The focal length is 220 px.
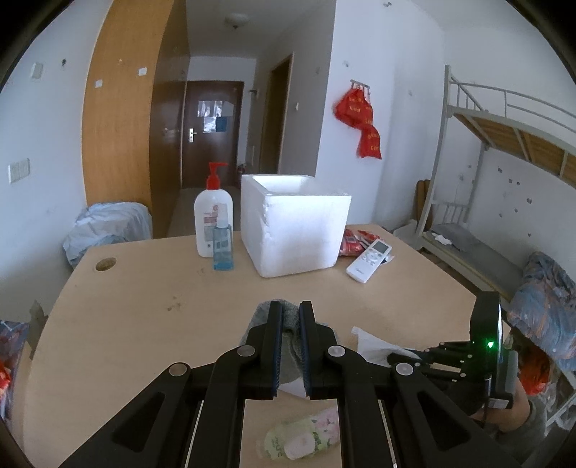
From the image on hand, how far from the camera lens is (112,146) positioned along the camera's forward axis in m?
1.052

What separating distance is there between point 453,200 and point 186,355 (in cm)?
268.1

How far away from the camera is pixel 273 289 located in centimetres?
39.2

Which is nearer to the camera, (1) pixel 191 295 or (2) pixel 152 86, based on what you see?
(1) pixel 191 295

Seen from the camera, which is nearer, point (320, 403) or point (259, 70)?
point (320, 403)

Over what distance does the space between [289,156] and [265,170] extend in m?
0.917

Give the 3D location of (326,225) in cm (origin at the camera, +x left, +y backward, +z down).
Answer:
(-6.9, -40.7, -4.7)

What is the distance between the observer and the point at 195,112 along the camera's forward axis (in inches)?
118.69

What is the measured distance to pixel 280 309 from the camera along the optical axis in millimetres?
113

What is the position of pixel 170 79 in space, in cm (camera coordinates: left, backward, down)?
(116.7, -145.5, -168.2)

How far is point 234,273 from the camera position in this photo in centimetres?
42.1

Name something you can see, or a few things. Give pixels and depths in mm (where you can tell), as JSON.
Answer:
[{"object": "bunk bed", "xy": [518, 139]}, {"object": "pump bottle", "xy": [211, 223], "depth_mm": 417}, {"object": "small blue bottle", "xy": [222, 241], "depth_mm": 400}, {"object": "grey sock", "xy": [288, 322], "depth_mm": 116}, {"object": "open white foam box", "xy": [293, 223], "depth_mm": 375}]

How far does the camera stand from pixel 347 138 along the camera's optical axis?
5.224 ft

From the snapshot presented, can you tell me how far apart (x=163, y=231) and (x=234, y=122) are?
2573mm

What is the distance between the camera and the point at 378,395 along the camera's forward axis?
6.3 centimetres

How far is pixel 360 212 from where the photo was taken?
2.023 meters

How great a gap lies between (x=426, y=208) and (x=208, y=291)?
161.8 cm

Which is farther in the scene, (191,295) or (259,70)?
(259,70)
